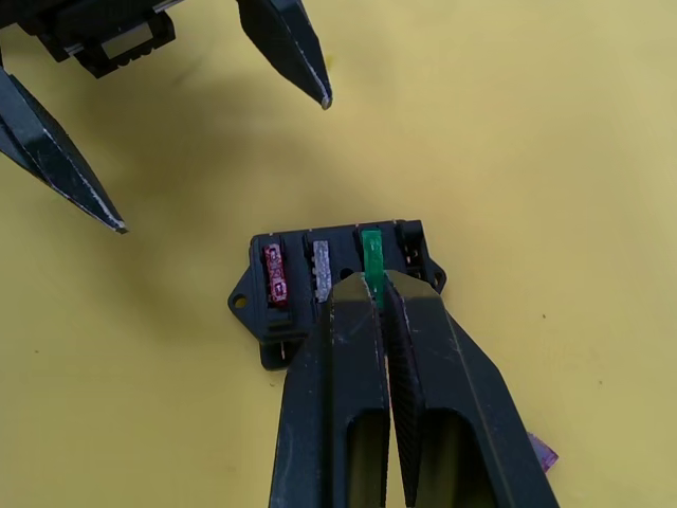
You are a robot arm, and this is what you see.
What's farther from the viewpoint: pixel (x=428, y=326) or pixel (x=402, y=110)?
pixel (x=402, y=110)

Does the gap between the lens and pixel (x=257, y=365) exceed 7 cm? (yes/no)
yes

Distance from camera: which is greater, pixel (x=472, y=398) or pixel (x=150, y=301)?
pixel (x=150, y=301)

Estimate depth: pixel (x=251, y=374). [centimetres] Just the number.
14.5

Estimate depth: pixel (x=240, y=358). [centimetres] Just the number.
14.6

